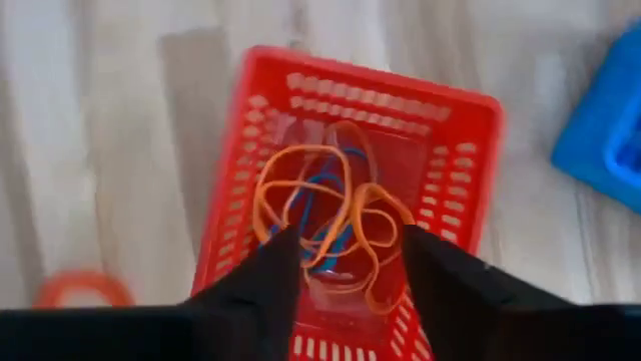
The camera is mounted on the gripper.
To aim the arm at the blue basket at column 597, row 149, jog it 0.114 meters to the right and 0.017 meters up.
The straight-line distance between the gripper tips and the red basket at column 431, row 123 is 0.083 meters.
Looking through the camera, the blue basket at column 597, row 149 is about 0.148 meters away.
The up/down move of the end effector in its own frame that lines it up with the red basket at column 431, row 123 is 0.025 meters up.
